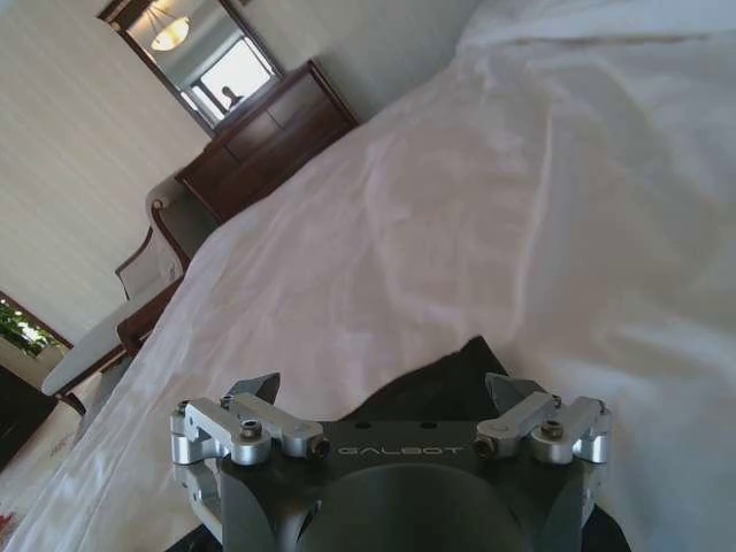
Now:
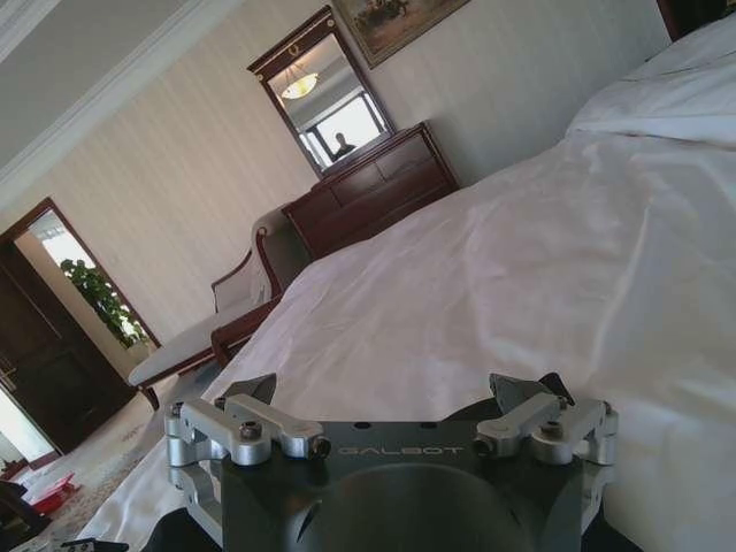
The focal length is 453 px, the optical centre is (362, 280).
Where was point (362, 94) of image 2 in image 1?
[243, 37]
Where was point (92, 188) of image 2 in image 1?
out of view
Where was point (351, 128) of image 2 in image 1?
[237, 77]
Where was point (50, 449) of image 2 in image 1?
out of view
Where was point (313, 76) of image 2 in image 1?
[183, 21]
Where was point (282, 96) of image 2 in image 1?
[151, 48]
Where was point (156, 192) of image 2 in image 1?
[23, 178]
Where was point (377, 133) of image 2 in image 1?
[266, 79]
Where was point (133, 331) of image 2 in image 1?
[39, 336]
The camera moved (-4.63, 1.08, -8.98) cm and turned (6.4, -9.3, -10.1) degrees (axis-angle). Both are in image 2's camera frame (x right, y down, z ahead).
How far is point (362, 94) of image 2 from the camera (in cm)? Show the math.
In image 1: (243, 37)
Lens distortion: small
With the camera's turn undone = (243, 37) rotated by (-6.4, 9.3, 10.1) degrees = (359, 93)
Disparity in x = 359 − 362 = -3 px, too small to triangulate
Estimated depth ≈ 329.9 cm
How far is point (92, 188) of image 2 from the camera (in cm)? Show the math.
In image 1: out of view, so can't triangulate
Estimated depth ≈ 400.4 cm
